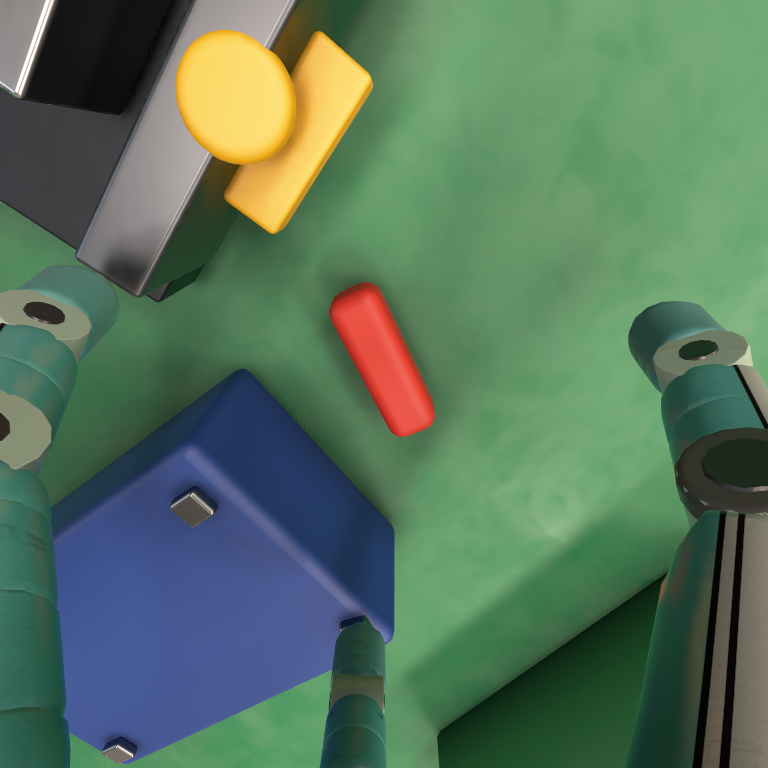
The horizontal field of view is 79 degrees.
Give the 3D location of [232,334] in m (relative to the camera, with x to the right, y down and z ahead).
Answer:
(-0.079, -0.026, 0.242)

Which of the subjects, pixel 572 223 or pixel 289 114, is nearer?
pixel 289 114

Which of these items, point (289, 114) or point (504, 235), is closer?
point (289, 114)

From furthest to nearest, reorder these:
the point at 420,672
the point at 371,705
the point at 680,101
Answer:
1. the point at 420,672
2. the point at 680,101
3. the point at 371,705

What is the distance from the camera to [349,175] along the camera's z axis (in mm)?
209

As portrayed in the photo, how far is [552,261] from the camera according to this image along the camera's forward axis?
0.223m

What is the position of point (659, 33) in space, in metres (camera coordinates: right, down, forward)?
(0.109, -0.138, 0.184)

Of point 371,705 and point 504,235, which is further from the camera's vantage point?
point 504,235

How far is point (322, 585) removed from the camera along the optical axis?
0.208m

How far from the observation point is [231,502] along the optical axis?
7.42 inches

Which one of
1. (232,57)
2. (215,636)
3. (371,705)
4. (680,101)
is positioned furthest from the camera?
(215,636)

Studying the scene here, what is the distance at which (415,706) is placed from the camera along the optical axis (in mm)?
376

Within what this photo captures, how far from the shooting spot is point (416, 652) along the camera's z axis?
0.347 meters

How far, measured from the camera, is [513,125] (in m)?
0.199

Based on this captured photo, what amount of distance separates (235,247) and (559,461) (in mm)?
211

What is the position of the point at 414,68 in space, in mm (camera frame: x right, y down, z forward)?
(12, -129, 191)

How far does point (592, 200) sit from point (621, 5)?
0.070m

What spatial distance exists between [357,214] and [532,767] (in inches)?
14.05

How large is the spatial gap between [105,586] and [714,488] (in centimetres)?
23.8

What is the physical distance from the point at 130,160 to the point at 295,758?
1.596 ft

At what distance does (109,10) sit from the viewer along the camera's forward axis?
0.422ft

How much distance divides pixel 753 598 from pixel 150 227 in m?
0.141

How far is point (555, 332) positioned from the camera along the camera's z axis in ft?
0.781
